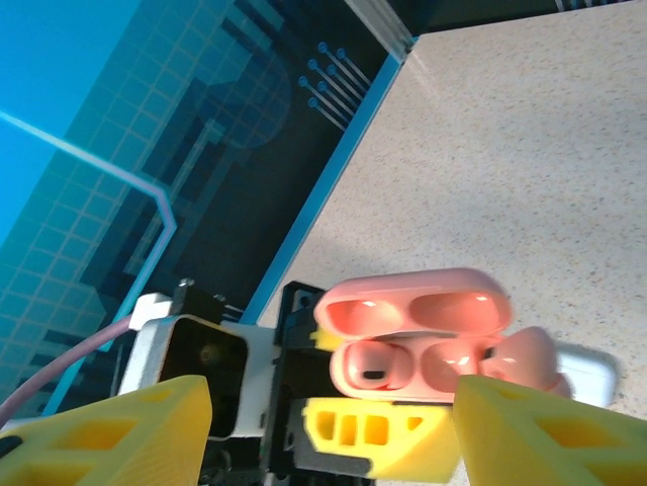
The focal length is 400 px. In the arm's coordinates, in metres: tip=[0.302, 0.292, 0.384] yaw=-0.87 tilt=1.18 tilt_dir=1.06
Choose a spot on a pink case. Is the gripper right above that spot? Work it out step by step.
Pink case: pixel (419, 329)
Where the gripper would land: (433, 422)
Error right in the image ≈ 0.008 m, ignoring height (the point only appears left of the landing spot because of the viewpoint)
Error up in the image ≈ 0.023 m
Image right, in the arm's axes = (cos(yaw), sin(yaw)) = (cos(-0.87), sin(-0.87)) = (0.645, -0.764)
Image up, in the arm's axes = (-sin(yaw), cos(yaw)) = (0.764, 0.645)
Move = error right · image right + error up · image up = 0.008 · (0.645, -0.764) + 0.023 · (0.764, 0.645) = (0.023, 0.009) m
New position = tip + move = (0.302, 0.292) + (0.023, 0.009) = (0.325, 0.301) m
Distance to move = √(0.023² + 0.009²) = 0.025 m
Lined up (within 0.02 m)? 0.025 ≥ 0.02, so no
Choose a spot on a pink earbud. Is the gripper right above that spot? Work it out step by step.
Pink earbud: pixel (376, 365)
Where the gripper would land: (433, 422)
Error right in the image ≈ -0.007 m
Error up in the image ≈ 0.015 m
Image right, in the arm's axes = (cos(yaw), sin(yaw)) = (cos(-0.87), sin(-0.87)) = (0.645, -0.764)
Image up, in the arm's axes = (-sin(yaw), cos(yaw)) = (0.764, 0.645)
Move = error right · image right + error up · image up = -0.007 · (0.645, -0.764) + 0.015 · (0.764, 0.645) = (0.007, 0.015) m
New position = tip + move = (0.302, 0.292) + (0.007, 0.015) = (0.309, 0.307) m
Distance to move = √(0.007² + 0.015²) = 0.017 m
Lined up (within 0.02 m)? 0.017 < 0.02, so yes
